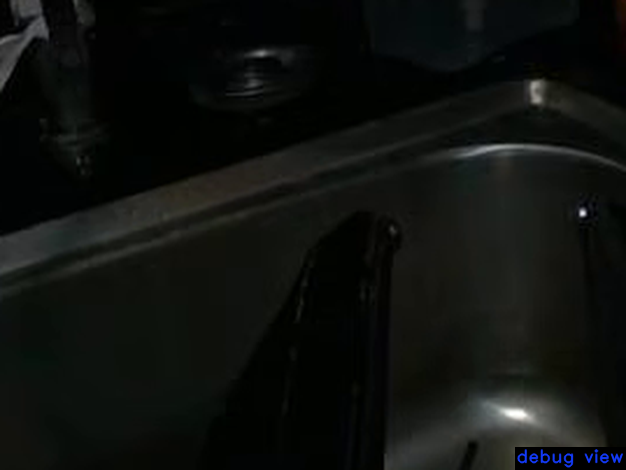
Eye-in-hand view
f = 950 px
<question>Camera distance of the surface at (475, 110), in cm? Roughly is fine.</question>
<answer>54 cm</answer>
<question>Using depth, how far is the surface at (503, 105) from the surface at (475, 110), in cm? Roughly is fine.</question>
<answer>2 cm</answer>
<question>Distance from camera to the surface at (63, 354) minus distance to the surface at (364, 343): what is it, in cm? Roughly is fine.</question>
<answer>41 cm</answer>
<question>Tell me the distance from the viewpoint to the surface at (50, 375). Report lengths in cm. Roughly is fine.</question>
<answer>50 cm</answer>
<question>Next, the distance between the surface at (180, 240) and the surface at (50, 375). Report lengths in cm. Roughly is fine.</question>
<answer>9 cm</answer>
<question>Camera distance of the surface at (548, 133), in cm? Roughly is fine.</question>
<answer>52 cm</answer>
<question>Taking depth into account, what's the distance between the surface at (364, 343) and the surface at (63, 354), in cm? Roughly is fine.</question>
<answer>44 cm</answer>
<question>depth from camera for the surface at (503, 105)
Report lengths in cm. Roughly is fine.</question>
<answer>55 cm</answer>
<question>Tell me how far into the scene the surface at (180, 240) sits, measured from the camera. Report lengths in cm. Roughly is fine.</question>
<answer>50 cm</answer>
